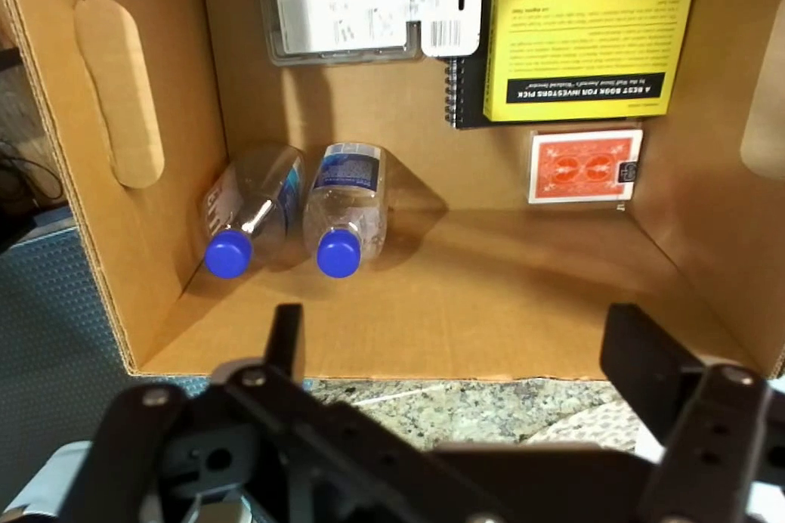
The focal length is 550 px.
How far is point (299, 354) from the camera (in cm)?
13.9
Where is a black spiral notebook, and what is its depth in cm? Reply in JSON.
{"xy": [466, 69], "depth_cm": 47.1}
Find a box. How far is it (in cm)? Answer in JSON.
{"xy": [476, 304], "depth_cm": 40.0}
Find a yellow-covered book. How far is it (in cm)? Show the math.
Position in the image: (583, 54)
Edges: (488, 60), (678, 60)
Size in the image = 678 - 488 = 190 px
True size ~ 14.3 cm
Depth = focal length * true size / size in the image = 550 * 14.3 / 190 = 41.4 cm
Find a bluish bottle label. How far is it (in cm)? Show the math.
Position in the image: (352, 159)
Edges: (321, 165), (378, 168)
Size in the image = sqrt((378 - 321)**2 + (168 - 165)**2) = 57 px
True size ~ 4.8 cm
Depth = focal length * true size / size in the image = 550 * 4.8 / 57 = 46.3 cm
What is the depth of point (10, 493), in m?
2.228
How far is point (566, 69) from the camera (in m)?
0.439
